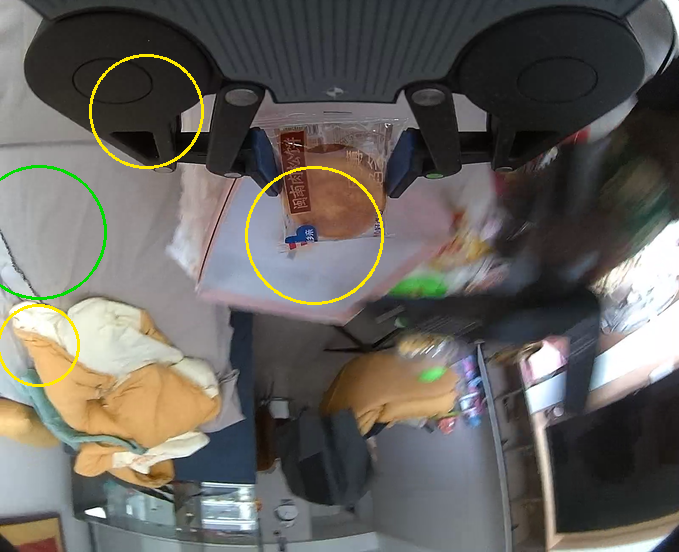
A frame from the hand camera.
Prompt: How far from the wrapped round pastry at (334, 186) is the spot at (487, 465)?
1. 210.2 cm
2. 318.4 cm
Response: 2

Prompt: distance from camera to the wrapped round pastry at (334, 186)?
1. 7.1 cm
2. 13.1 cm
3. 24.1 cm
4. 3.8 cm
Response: 2

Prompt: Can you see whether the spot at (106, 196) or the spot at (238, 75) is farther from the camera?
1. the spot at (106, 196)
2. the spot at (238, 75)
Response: 1

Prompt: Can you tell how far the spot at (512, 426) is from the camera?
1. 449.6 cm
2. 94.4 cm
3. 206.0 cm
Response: 3

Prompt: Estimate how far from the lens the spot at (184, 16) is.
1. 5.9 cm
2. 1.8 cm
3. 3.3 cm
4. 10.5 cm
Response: 3

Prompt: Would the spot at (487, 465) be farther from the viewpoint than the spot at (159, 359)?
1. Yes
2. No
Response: 1

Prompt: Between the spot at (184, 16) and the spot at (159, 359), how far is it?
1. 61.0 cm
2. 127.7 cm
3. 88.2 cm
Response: 3

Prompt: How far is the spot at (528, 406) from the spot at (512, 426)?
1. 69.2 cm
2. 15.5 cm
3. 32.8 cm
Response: 3

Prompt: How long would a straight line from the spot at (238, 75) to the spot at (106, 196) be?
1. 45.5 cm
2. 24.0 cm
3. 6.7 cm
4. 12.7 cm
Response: 1

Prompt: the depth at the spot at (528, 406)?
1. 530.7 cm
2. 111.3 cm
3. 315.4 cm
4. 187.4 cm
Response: 4

